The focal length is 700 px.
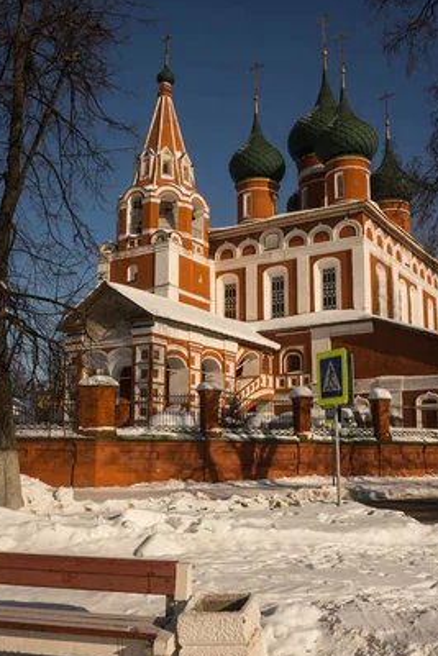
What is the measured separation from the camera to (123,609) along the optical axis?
5283mm

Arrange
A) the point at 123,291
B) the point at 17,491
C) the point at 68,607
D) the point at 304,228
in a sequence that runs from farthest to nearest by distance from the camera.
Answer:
the point at 304,228, the point at 123,291, the point at 17,491, the point at 68,607

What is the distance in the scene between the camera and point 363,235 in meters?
34.8

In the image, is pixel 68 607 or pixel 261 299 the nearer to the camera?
pixel 68 607

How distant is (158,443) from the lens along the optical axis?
681 inches

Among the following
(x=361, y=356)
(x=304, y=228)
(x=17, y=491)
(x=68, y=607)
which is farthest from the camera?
(x=304, y=228)

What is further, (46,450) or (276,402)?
(276,402)

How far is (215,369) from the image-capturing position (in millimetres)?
28129

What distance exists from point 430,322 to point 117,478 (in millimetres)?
31776

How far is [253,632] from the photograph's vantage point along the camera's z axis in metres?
3.72

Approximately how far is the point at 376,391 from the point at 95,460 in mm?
8911

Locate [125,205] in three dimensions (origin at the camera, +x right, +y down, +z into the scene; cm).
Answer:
(-467, -610, 3522)

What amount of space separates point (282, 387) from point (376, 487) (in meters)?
15.4

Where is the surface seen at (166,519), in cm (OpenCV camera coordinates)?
(-67, 243, 881)

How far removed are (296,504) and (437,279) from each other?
120 feet

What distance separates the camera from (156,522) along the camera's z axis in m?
8.61

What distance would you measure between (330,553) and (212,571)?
1.50 m

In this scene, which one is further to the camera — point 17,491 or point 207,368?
point 207,368

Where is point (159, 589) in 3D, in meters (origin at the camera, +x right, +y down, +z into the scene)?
(-0.34, 1.50, 3.95)

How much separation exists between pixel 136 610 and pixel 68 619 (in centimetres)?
151

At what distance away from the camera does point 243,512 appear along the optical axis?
33.1 feet

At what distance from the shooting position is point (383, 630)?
428 centimetres

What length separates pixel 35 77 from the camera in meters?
10.8
